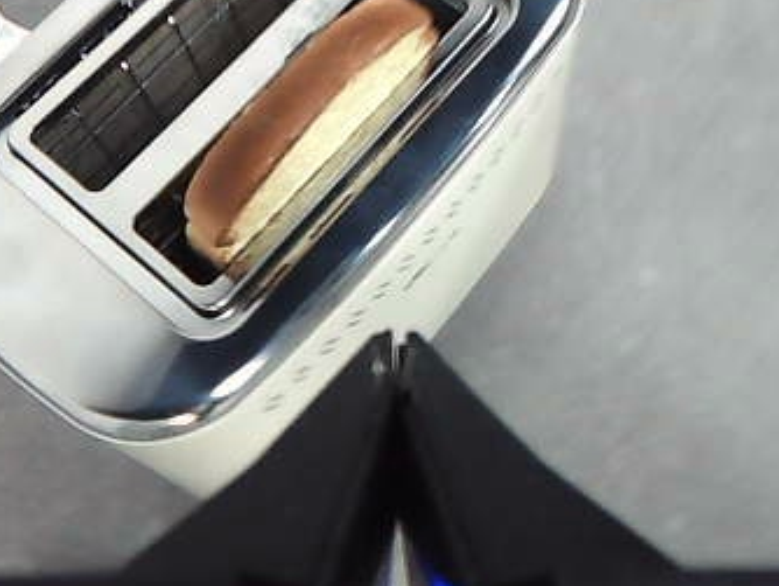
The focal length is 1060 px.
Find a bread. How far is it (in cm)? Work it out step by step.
Pixel: (365, 64)
Edges: (194, 249), (417, 3)
Size in the image = sqrt((417 - 194)**2 + (249 - 3)**2) = 332 px
True size ~ 11.5 cm
Depth = focal length * true size / size in the image = 1060 * 11.5 / 332 = 36.7 cm
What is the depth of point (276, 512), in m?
0.087
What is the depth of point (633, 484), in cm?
48.3
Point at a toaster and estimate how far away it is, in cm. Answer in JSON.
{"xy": [43, 222], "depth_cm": 35.3}
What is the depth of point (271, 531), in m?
0.084
